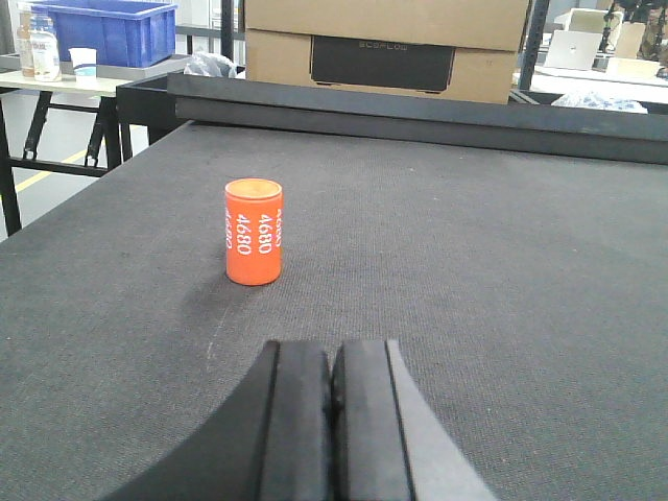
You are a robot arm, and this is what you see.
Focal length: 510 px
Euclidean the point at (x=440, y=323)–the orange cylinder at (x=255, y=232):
16.1 centimetres
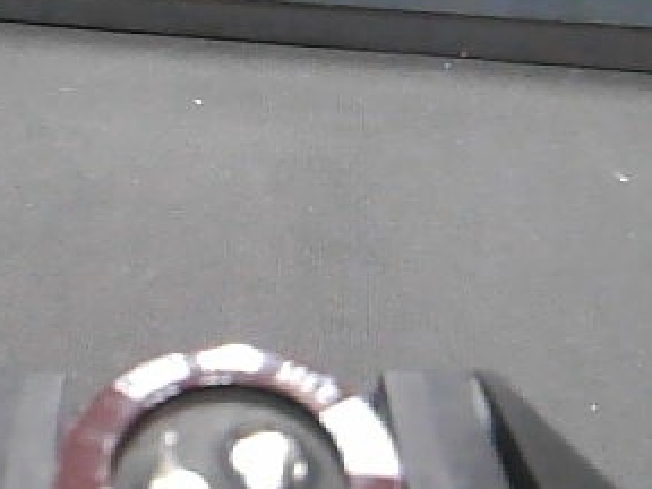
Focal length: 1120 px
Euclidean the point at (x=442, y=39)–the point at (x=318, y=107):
14.1 centimetres
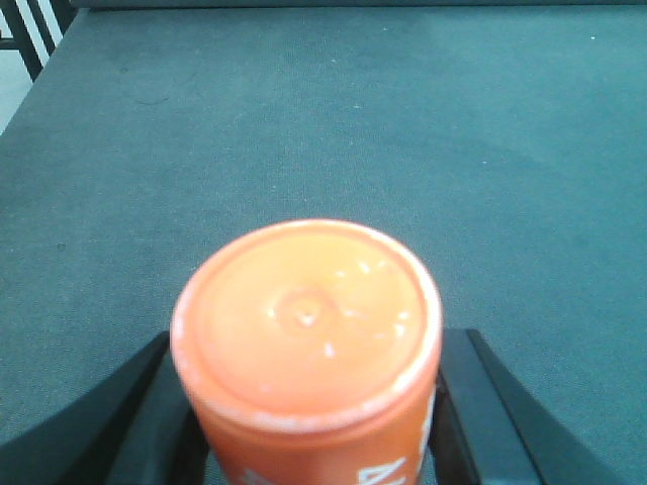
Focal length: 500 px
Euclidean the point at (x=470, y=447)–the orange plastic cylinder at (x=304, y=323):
3.2 centimetres
